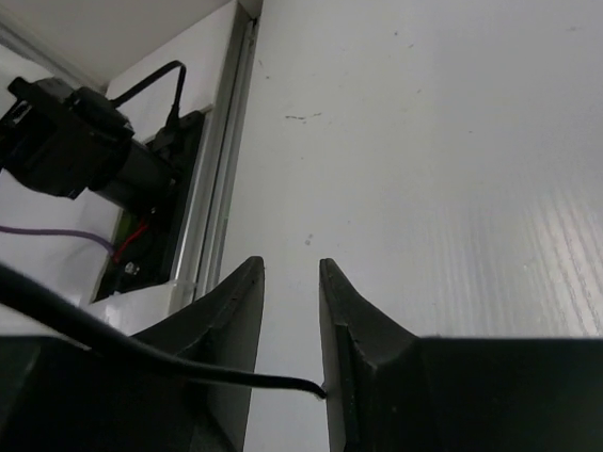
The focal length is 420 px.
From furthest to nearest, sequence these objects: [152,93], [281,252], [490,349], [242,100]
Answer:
[152,93] > [242,100] > [281,252] > [490,349]

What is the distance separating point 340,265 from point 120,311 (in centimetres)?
21.8

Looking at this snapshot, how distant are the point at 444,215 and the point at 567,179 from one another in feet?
0.213

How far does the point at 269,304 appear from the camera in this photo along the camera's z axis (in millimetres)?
289

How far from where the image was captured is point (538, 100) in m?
0.242

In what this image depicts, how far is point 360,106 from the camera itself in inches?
12.86

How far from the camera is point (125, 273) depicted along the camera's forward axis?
0.392 meters

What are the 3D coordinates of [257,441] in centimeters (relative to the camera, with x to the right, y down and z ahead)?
(-2.6, 12.6, 24.7)

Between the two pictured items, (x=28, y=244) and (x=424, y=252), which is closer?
(x=424, y=252)

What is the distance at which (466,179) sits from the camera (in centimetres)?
24.5

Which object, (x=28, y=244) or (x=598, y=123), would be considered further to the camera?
(x=28, y=244)

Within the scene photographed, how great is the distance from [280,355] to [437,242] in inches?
4.67

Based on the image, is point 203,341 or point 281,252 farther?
point 281,252

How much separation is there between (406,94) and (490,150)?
8.7 centimetres

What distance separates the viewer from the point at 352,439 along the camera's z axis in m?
0.064

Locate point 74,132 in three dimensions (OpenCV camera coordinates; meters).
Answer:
(-0.170, -0.070, 0.311)

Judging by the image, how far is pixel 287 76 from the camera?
0.404 metres

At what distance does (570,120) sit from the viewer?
0.225 metres

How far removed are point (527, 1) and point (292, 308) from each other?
10.37 inches

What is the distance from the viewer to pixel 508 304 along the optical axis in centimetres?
20.3

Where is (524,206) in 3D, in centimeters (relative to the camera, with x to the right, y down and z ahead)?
(11.8, -1.1, 21.9)

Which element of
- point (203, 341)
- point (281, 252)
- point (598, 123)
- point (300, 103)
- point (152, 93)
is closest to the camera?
point (203, 341)

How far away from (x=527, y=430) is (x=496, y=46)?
0.305 m
